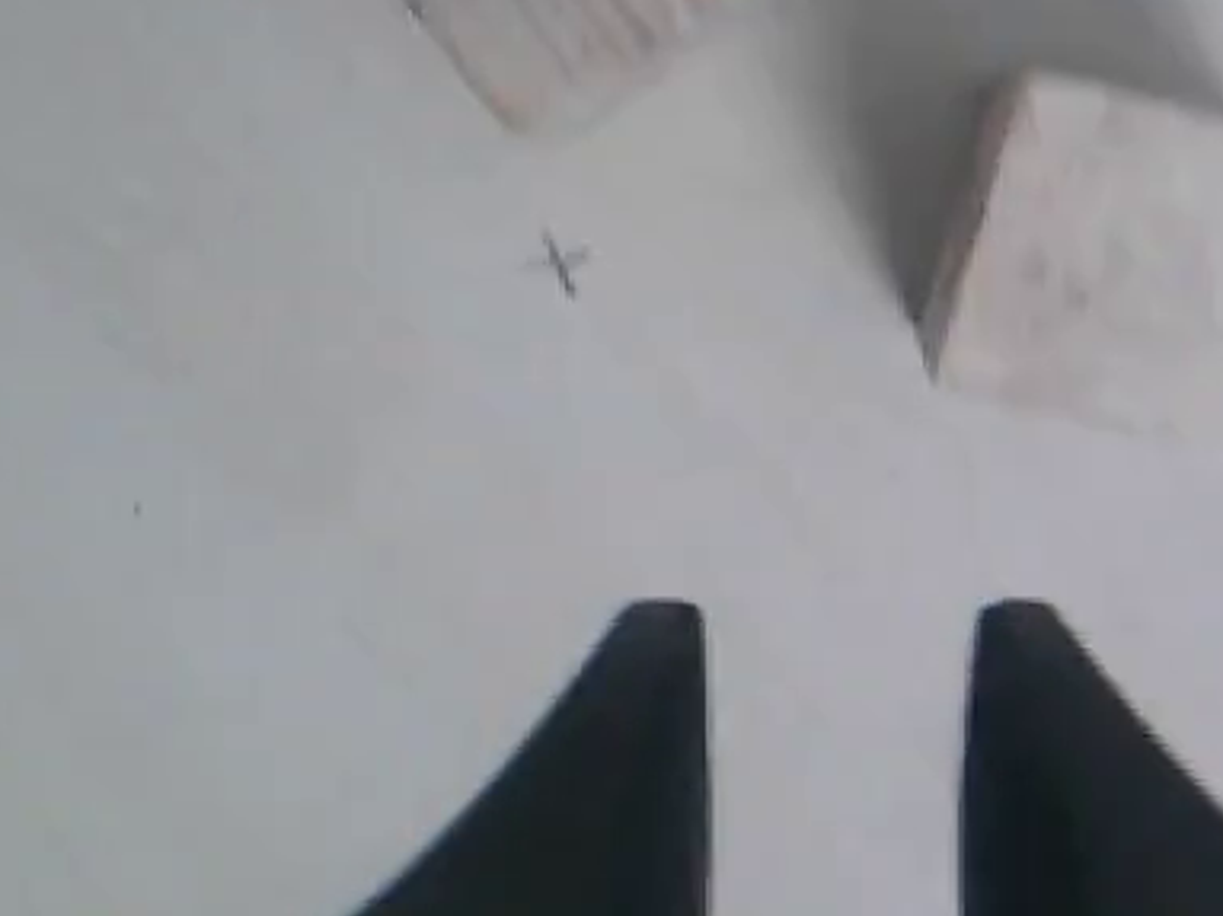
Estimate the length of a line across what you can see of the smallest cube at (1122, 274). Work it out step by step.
True size ~ 3.8 cm
Opposite edges: (1082, 419), (1171, 102)
Apparent size = sqrt((1171 - 1082)**2 + (419 - 102)**2) = 329 px
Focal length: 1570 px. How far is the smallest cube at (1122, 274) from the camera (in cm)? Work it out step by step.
Distance = focal length * true size / apparent size = 1570 * 3.8 / 329 = 18.1 cm
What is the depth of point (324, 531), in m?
0.229
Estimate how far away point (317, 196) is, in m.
0.223
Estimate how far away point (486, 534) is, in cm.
22.9
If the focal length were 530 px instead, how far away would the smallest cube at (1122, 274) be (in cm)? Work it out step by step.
Distance = focal length * true size / apparent size = 530 * 3.8 / 329 = 6.1 cm
